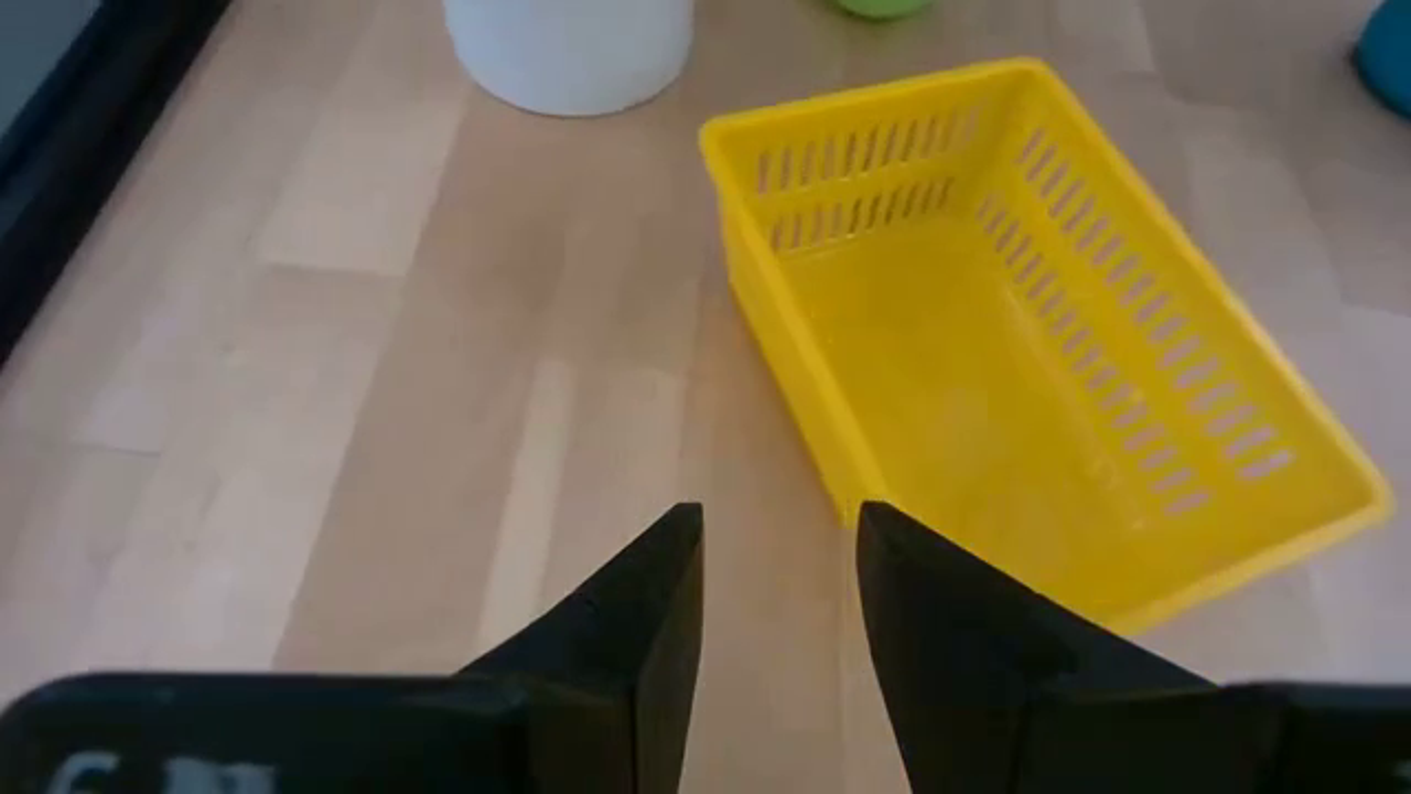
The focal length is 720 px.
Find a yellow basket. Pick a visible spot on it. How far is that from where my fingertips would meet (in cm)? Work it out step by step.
Where the fingertips would meet: pixel (778, 529), depth: about 11.0 cm
Yellow basket: pixel (1041, 384), depth: about 22.9 cm
Ahead = object depth - fingertip depth = 22.9 - 11.0 = 11.9 cm
Right of the fingertips: about 9.6 cm
Down from the fingertips: about -2.5 cm
Total distance = sqrt(ahead^2 + right^2 + down^2) = sqrt(11.9^2 + 9.6^2 + (-2.5)^2) = 15.5 cm
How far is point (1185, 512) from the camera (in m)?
0.199
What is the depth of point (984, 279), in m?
0.245
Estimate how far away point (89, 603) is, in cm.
17.6
